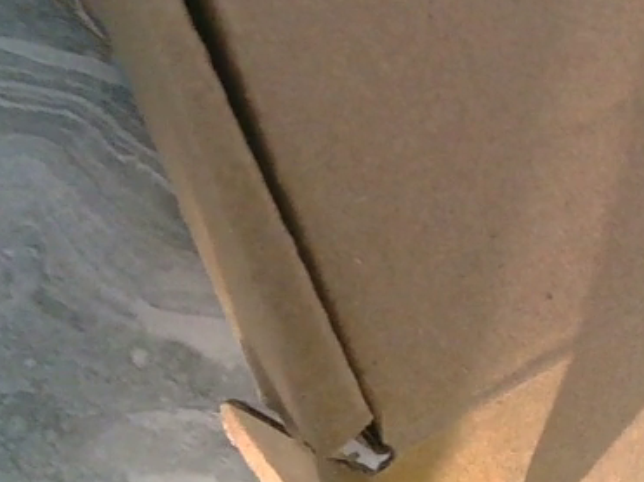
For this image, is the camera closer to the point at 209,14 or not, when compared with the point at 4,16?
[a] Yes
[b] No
a
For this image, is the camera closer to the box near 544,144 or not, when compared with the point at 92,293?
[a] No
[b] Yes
b
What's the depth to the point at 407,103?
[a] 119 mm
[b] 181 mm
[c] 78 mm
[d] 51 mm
c
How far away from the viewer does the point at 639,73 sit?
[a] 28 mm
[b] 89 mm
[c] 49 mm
b
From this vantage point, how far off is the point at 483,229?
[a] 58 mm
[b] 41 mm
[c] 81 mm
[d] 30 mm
c
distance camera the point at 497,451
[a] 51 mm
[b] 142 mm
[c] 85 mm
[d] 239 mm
c
